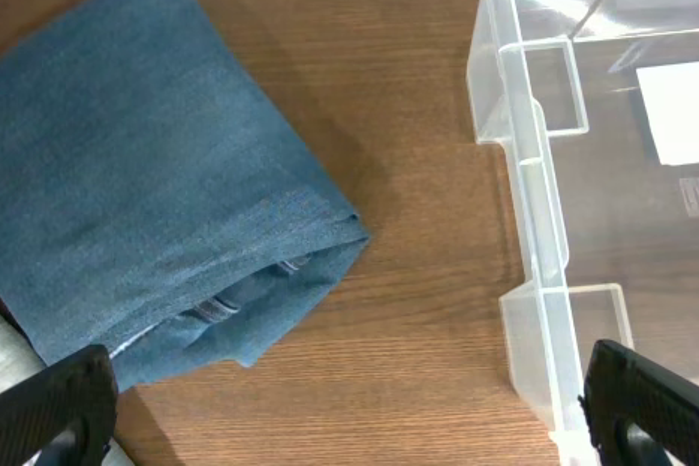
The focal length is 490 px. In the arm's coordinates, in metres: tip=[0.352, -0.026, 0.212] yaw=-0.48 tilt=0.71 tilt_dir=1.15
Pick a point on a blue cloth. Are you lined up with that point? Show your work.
Blue cloth: pixel (168, 234)
Going straight down, the gripper lands at: (370, 337)
Error right in the image ~ -0.111 m
Error up in the image ~ 0.056 m
Image right, in the arm's axes = (cos(yaw), sin(yaw)) = (cos(-0.48), sin(-0.48)) = (0.887, -0.462)
Image up, in the arm's axes = (-sin(yaw), cos(yaw)) = (0.462, 0.887)
Move = error right * image right + error up * image up = -0.111 * (0.887, -0.462) + 0.056 * (0.462, 0.887) = (-0.073, 0.101) m
New position = tip + move = (0.352, -0.026) + (-0.073, 0.101) = (0.279, 0.075) m
Length of the move = sqrt((-0.073)**2 + 0.101**2) = 0.125 m
Lined up (within 0.02 m)? 0.125 >= 0.02, so no
